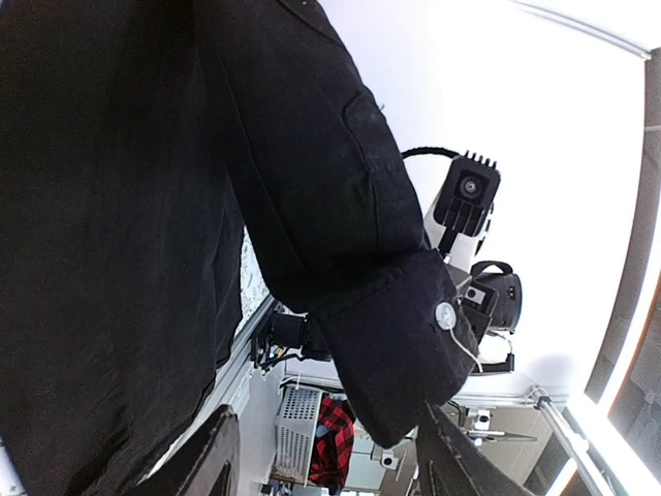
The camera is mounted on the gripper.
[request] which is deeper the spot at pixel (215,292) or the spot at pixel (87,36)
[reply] the spot at pixel (215,292)
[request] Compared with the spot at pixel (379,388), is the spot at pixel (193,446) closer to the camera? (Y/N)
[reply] Y
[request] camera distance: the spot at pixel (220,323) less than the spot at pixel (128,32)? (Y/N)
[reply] N
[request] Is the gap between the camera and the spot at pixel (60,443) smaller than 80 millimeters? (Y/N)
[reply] N
